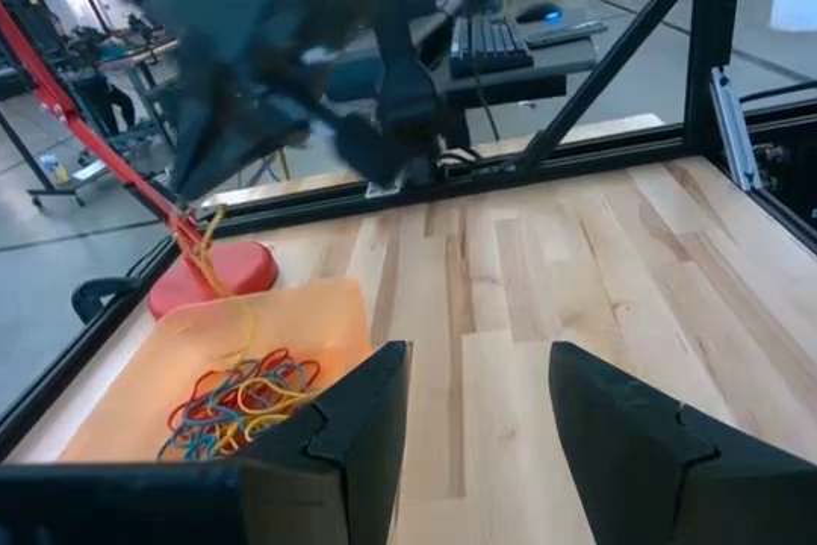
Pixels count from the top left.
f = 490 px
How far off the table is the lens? 292 millimeters
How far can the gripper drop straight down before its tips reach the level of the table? 213 millimeters
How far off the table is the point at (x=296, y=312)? 43 millimeters
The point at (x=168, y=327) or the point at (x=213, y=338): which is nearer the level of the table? The point at (x=213, y=338)
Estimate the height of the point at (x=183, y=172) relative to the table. 213 millimeters
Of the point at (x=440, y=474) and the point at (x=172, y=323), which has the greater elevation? The point at (x=172, y=323)
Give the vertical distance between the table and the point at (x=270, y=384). 16 millimeters
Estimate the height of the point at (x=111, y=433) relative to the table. 41 millimeters
